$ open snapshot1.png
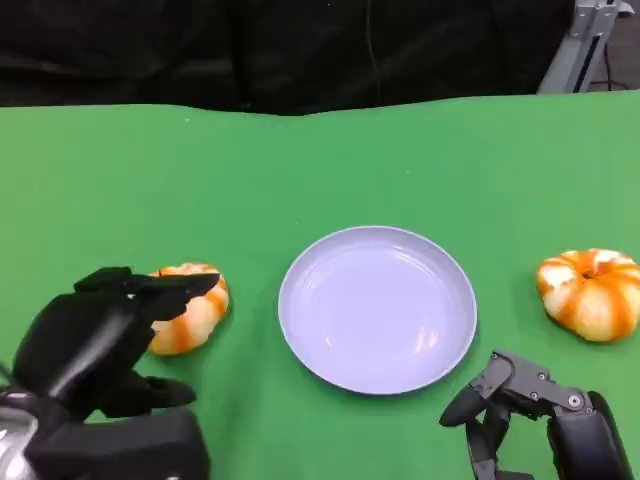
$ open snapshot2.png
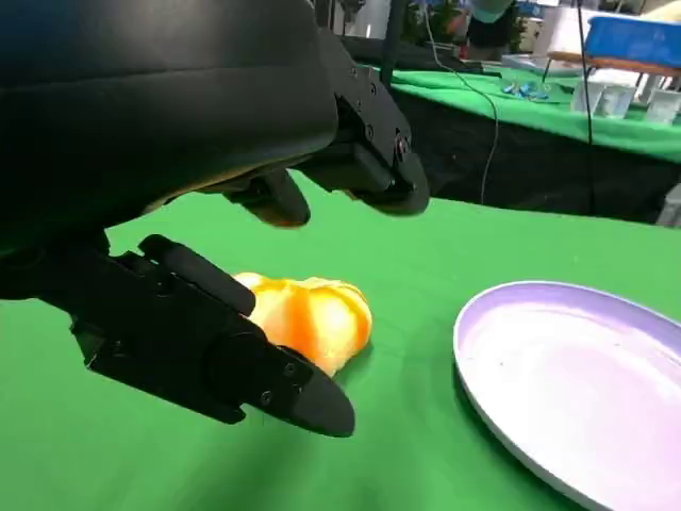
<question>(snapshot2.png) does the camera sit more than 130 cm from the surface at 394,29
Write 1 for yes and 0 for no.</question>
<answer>0</answer>
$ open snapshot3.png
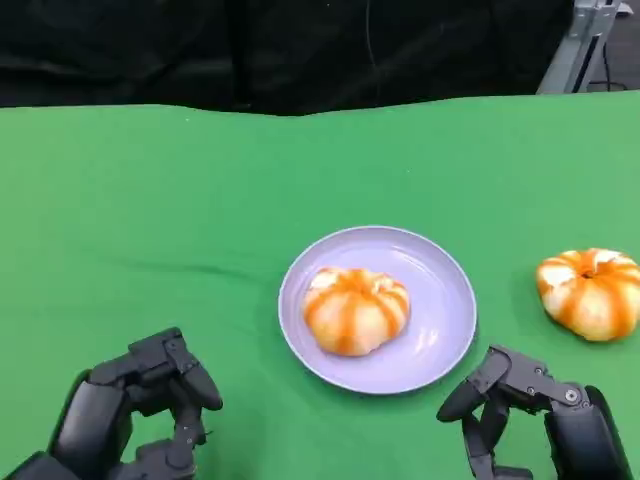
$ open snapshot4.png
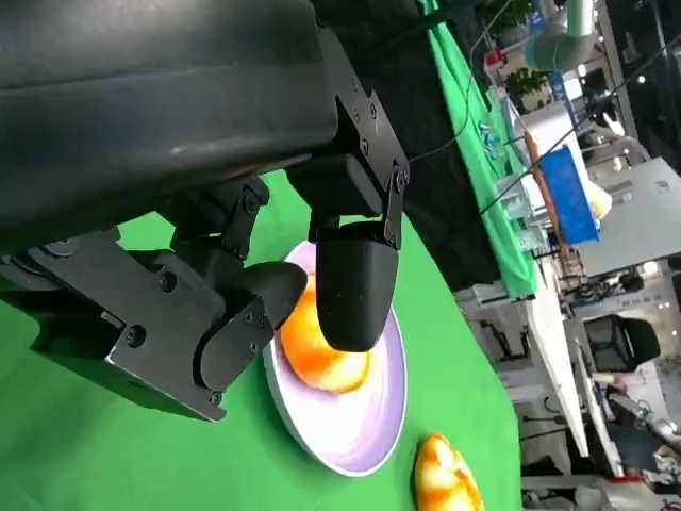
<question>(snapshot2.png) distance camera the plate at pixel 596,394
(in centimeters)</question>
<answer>Around 27.1 cm.</answer>
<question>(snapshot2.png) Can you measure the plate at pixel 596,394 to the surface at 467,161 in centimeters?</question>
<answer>Approximately 64.5 cm.</answer>
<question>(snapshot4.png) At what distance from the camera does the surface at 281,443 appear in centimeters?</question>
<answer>28.7 cm, roughly.</answer>
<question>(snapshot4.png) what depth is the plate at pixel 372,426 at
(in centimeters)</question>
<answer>The camera is 38.0 cm from the plate at pixel 372,426.</answer>
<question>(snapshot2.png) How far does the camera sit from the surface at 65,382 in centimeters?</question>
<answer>The surface at 65,382 sits about 23.8 cm away.</answer>
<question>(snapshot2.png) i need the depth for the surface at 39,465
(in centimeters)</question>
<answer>The depth is 19.5 cm.</answer>
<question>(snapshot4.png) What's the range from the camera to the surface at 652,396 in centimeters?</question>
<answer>The surface at 652,396 sits about 331.1 cm away.</answer>
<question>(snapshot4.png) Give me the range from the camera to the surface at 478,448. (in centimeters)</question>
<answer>Around 61.2 cm.</answer>
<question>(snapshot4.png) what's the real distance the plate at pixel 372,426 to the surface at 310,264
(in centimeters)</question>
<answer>Looks like 15.8 cm.</answer>
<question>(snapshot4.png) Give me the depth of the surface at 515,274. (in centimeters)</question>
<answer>That's 100.1 cm.</answer>
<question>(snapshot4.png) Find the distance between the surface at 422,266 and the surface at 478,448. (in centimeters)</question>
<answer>Somewhere around 28.2 cm.</answer>
